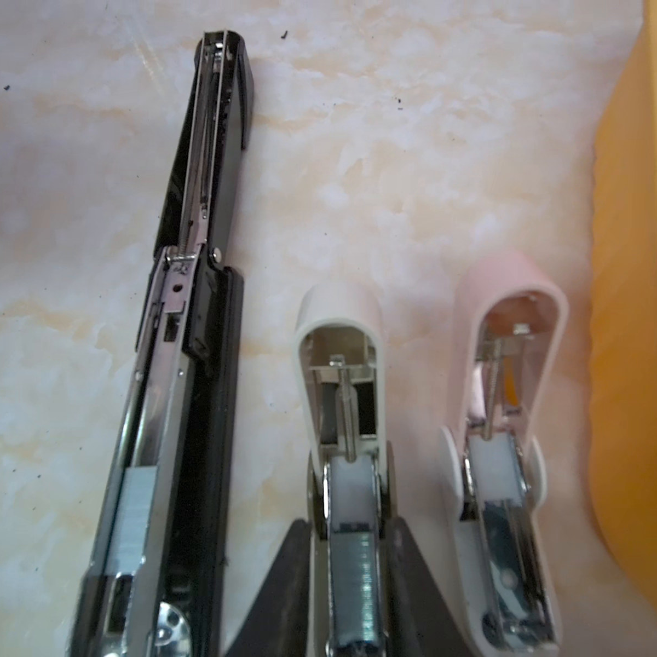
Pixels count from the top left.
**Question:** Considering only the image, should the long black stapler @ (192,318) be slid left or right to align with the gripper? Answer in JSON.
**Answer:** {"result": "right"}

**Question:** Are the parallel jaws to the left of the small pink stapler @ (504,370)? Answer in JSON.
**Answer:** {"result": true}

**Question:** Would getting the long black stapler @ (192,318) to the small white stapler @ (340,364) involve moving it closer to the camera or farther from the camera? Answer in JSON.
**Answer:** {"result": "closer"}

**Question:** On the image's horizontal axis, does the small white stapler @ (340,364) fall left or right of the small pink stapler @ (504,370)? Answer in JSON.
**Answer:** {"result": "left"}

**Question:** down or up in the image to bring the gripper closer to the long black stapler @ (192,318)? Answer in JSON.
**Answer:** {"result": "up"}

